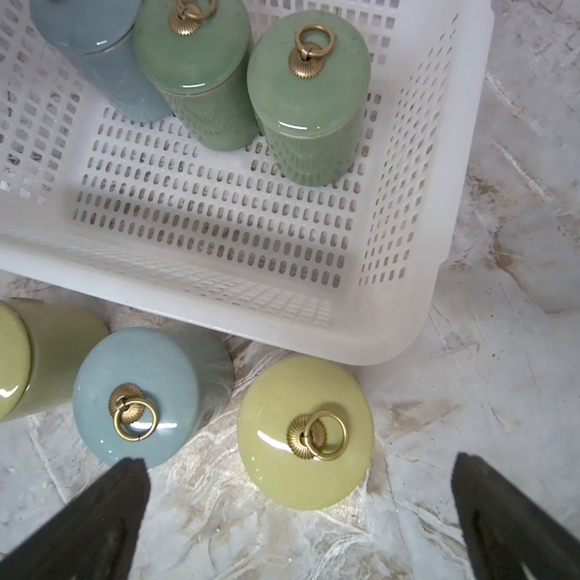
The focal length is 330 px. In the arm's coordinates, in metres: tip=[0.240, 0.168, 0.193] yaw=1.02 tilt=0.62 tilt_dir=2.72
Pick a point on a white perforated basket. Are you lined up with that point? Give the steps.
White perforated basket: at (20, 178)
Where the gripper would land, going straight down: (317, 414)
Error right in the image ~ -0.243 m
Error up in the image ~ 0.157 m
Image right, in the arm's axes = (cos(yaw), sin(yaw)) = (cos(1.02), sin(1.02)) = (0.523, 0.852)
Image up, in the arm's axes = (-sin(yaw), cos(yaw)) = (-0.852, 0.523)
Move = error right * image right + error up * image up = -0.243 * (0.523, 0.852) + 0.157 * (-0.852, 0.523) = (-0.261, -0.125) m
Target = tip + move = (0.240, 0.168) + (-0.261, -0.125) = (-0.021, 0.043) m
Distance to move = sqrt((-0.261)**2 + (-0.125)**2) = 0.289 m
Lined up (within 0.02 m)? 0.289 >= 0.02, so no
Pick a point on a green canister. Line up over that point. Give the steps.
Green canister: at (191, 39)
Where the gripper would land, going straight down: (317, 414)
Error right in the image ~ -0.078 m
Error up in the image ~ 0.211 m
Image right, in the arm's axes = (cos(yaw), sin(yaw)) = (cos(1.02), sin(1.02)) = (0.523, 0.852)
Image up, in the arm's axes = (-sin(yaw), cos(yaw)) = (-0.852, 0.523)
Move = error right * image right + error up * image up = -0.078 * (0.523, 0.852) + 0.211 * (-0.852, 0.523) = (-0.221, 0.044) m
Target = tip + move = (0.240, 0.168) + (-0.221, 0.044) = (0.019, 0.212) m
Distance to move = sqrt((-0.221)**2 + 0.044**2) = 0.225 m
Lined up already (within 0.02 m)? 0.225 >= 0.02, so no
